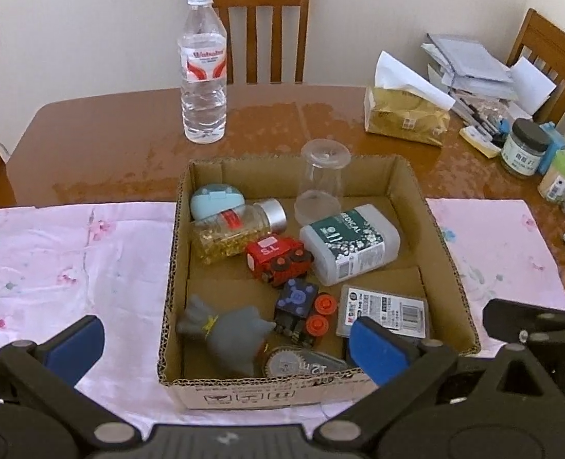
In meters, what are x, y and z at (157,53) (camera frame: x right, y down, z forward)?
(-0.422, -0.624, 1.194)

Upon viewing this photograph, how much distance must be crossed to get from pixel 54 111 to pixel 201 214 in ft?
1.424

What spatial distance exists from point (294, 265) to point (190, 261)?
4.32 inches

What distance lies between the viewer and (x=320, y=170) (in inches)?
14.62

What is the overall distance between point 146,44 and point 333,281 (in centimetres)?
117.6

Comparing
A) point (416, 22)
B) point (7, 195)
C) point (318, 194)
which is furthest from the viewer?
point (416, 22)

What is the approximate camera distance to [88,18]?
103.6 cm

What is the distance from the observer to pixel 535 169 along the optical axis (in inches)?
21.21

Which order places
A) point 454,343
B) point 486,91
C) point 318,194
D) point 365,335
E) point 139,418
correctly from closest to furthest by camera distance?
point 365,335, point 139,418, point 454,343, point 318,194, point 486,91

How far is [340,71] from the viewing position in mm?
1356

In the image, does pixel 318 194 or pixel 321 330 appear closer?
pixel 321 330

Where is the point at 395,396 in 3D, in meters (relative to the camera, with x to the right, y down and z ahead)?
(0.025, 0.035, 0.073)

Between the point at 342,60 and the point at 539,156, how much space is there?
0.968 m

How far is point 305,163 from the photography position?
375 mm

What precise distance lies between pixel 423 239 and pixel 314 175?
0.134 m

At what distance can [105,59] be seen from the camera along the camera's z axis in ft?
3.836

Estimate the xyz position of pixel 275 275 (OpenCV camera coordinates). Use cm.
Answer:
(-0.7, 4.2, 35.0)

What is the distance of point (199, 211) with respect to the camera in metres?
0.398

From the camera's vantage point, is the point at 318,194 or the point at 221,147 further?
the point at 221,147

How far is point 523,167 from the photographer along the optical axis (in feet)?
1.767

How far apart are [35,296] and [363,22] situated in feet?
4.305

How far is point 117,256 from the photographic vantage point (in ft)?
1.293

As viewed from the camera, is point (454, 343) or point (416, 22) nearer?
point (454, 343)
